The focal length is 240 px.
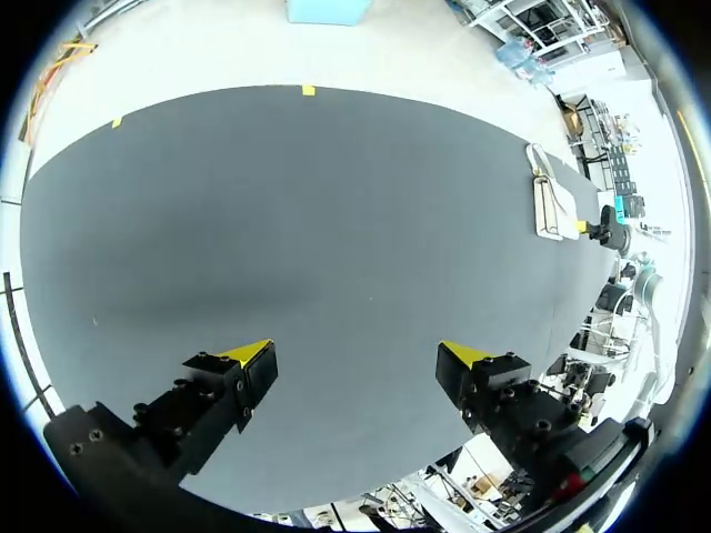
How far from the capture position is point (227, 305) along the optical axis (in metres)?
0.221

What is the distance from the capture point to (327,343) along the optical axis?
0.860 feet

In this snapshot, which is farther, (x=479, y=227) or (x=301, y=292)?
(x=479, y=227)

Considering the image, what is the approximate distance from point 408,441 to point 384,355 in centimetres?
20.5

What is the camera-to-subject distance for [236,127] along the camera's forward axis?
208 millimetres

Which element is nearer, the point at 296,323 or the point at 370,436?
the point at 296,323

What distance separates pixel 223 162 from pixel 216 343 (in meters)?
0.199

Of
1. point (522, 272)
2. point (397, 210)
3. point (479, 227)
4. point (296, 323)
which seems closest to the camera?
point (296, 323)

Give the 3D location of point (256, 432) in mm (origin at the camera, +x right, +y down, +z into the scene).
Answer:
(-132, 224, 233)

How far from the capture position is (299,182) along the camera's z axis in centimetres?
24.1

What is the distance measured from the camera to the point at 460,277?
329mm

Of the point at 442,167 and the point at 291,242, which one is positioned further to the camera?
the point at 442,167

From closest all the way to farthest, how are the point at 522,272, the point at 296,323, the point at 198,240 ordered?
the point at 198,240 → the point at 296,323 → the point at 522,272

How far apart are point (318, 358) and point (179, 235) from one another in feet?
0.688

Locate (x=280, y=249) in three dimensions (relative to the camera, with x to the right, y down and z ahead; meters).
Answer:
(-0.079, -0.016, 0.238)

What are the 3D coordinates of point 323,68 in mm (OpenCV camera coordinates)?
(-43, -267, 236)

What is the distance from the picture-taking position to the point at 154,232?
0.608 feet

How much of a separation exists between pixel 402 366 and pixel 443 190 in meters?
0.257

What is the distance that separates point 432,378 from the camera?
32.4 cm

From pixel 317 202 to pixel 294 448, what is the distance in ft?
1.096

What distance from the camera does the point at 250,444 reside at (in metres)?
0.230

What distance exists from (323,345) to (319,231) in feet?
0.430

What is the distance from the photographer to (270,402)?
24.0 centimetres
